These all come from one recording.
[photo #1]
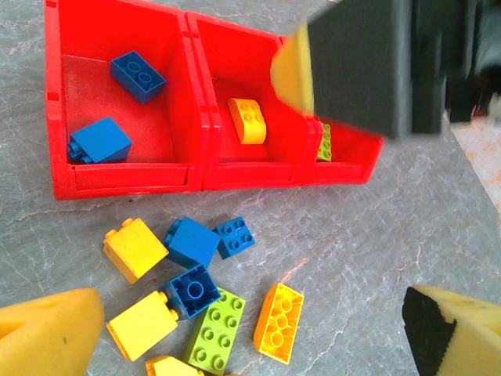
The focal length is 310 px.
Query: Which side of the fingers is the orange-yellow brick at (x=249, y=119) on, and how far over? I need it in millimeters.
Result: 3 millimeters to the left
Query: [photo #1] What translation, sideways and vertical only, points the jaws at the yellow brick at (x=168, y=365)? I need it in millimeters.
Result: 59 millimeters to the left; 138 millimeters down
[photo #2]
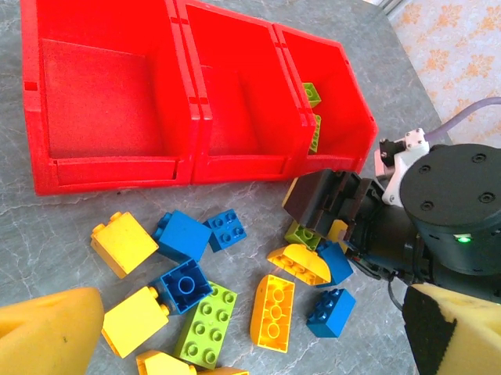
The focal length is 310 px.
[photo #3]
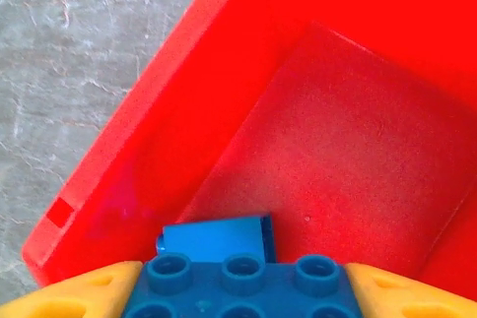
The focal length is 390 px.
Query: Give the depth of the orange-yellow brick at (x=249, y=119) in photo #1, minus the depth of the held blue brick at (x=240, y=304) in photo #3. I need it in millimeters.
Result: 300 millimeters
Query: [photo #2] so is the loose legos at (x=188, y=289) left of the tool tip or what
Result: yes
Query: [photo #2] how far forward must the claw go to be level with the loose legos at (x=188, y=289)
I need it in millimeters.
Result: 112 millimeters
